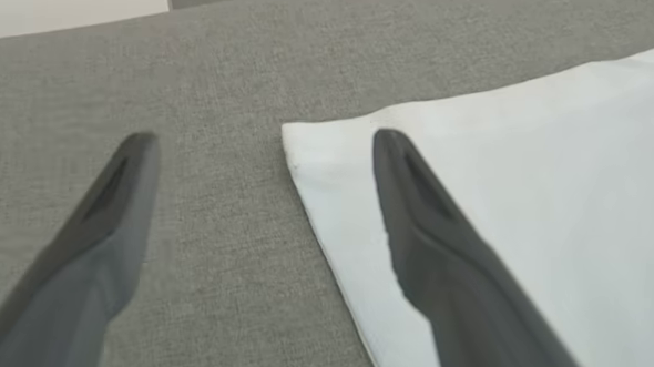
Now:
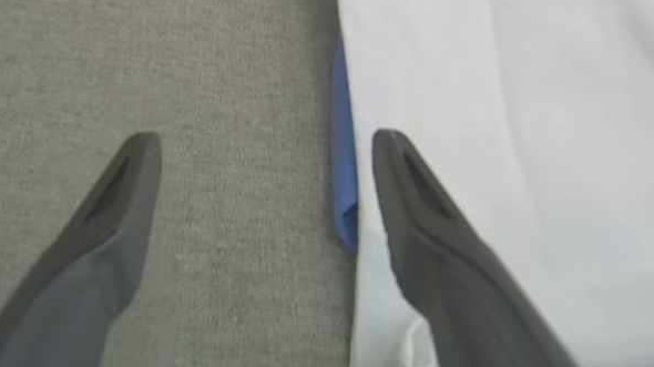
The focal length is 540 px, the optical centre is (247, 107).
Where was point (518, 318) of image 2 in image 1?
on the gripper
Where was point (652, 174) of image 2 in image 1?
out of view
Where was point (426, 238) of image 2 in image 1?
on the gripper
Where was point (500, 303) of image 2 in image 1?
on the gripper
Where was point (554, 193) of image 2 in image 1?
out of view
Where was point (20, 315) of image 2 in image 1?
on the gripper
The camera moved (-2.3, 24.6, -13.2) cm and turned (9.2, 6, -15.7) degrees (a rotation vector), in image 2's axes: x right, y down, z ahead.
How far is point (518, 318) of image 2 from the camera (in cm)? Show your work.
In image 1: it moves with the camera, so can't triangulate
Depth by eye ~ 6.5 cm
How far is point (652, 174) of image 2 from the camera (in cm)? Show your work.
In image 1: out of view, so can't triangulate
Depth by eye ~ 19.1 cm
